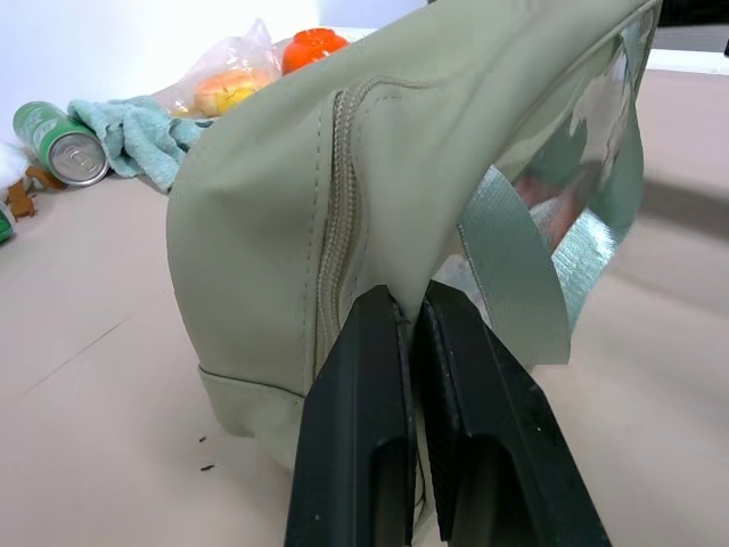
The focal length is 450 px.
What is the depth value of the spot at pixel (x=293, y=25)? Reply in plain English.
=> Approximately 80.5 cm.
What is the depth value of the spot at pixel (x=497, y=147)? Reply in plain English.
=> Approximately 9.4 cm.
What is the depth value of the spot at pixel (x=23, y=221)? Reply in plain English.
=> Approximately 39.6 cm.
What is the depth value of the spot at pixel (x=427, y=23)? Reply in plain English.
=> Approximately 11.9 cm.
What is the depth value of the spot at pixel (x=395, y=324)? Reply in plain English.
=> Approximately 7.6 cm.
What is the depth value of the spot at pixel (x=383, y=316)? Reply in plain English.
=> Approximately 7.8 cm.
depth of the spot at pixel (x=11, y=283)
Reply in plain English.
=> I'd say 32.6 cm.
